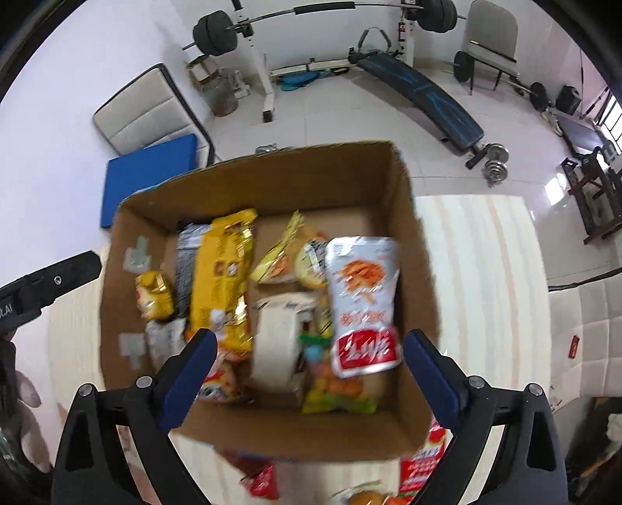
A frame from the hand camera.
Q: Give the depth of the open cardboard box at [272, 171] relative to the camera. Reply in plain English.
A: It's roughly 20.7 cm from the lens.
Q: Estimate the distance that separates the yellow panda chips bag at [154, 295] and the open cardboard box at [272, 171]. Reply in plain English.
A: Estimated: 19.4 cm.
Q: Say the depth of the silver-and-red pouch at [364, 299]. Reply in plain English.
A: The silver-and-red pouch at [364, 299] sits about 19.9 cm away.
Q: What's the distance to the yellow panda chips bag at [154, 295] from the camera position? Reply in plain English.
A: Looks like 23.9 cm.
